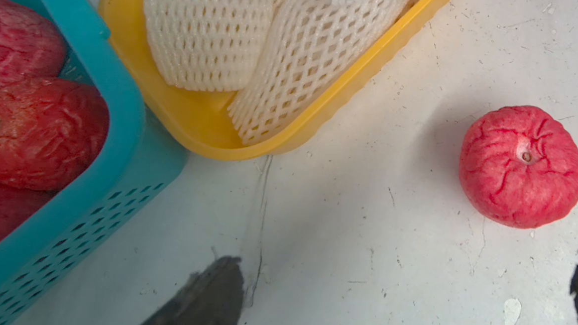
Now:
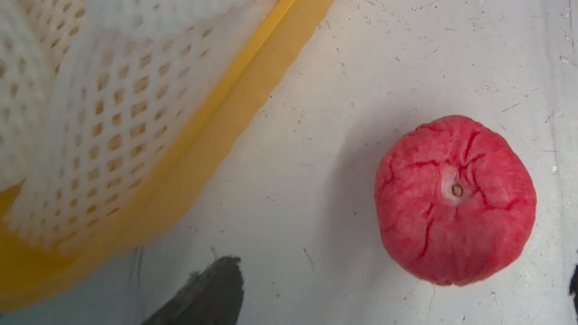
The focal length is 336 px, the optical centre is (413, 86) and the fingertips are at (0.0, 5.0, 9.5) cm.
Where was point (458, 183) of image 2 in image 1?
[529, 151]
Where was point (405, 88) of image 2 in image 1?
[483, 85]
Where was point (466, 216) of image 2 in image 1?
[534, 172]
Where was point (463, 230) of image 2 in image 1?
[531, 180]
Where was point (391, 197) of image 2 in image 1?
[480, 149]
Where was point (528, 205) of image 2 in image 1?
out of view
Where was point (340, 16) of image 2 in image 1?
[440, 20]
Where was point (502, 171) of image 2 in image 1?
[564, 148]
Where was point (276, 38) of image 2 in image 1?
[408, 26]
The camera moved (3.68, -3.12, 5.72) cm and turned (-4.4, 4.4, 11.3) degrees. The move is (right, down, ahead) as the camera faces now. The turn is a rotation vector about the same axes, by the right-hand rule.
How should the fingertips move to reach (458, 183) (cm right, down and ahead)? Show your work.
In image 1: (529, 151)
Lens distortion: small
Without the rotation = (529, 151) rotated by (4.4, -4.4, -11.3) degrees = (508, 103)
Parallax in y = 103 - 183 = -80 px
Pixels from centre = 103 - 86 = 17 px
Depth = (focal length * move down - pixels from centre * move ahead) / parallax = (336 * (-3.12) - 17 * 5.72) / (-80) = (-1048.32 - 97.24) / (-80) = -1145.56 / (-80) = 14.3 cm
Right of the camera ≈ 1.9 cm
Down from the camera ≈ 3.9 cm
From the fingertips = (right, down, depth) - fingertips = (1.9, 3.9, 14.3) - (0.0, 5.0, 9.5) = (1.9, -1.1, 4.8) cm
Between the fingers? no
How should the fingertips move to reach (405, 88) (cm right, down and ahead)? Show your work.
In image 1: (483, 85)
Lens distortion: small
Without the rotation = (483, 85) rotated by (4.4, -4.4, -11.3) degrees = (453, 48)
Parallax in x = 453 - 405 = 48 px
Pixels from centre = 453 - 413 = 40 px
Depth = (focal length * move right - pixels from centre * move ahead) / parallax = (336 * 3.68 - 40 * 5.72) / 48 = (1236.48 - 228.8) / 48 = 1007.68 / 48 = 21.0 cm
Right of the camera = (x - centre x) * depth / focal length = (405 - 413) * 21.0 / 336 = -0.5 cm
Down from the camera = (y - centre y) * depth / focal length = (88 - 86) * 21.0 / 336 = 0.1 cm
From the fingertips = (right, down, depth) - fingertips = (-0.5, 0.1, 21.0) - (0.0, 5.0, 9.5) = (-0.5, -4.9, 11.5) cm
Between the fingers? no
